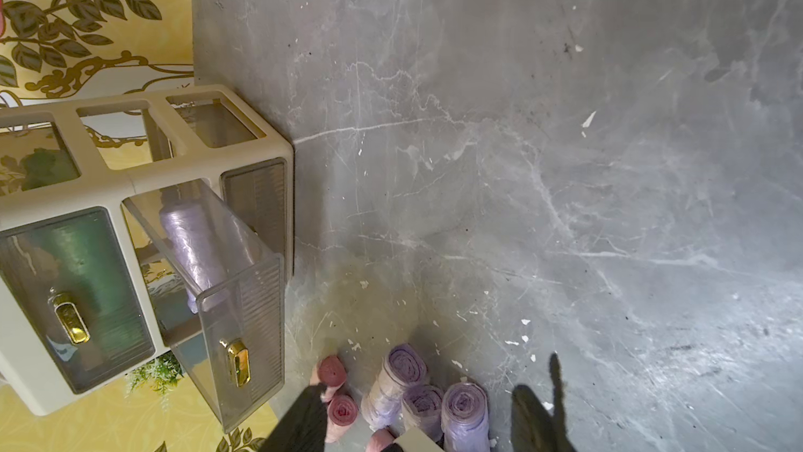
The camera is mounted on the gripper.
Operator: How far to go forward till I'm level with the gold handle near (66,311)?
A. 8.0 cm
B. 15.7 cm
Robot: B
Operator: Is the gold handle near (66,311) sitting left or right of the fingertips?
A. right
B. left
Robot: B
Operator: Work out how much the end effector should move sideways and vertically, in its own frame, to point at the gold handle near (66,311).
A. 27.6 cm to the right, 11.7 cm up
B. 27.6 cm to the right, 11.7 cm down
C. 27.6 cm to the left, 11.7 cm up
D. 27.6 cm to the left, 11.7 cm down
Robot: D
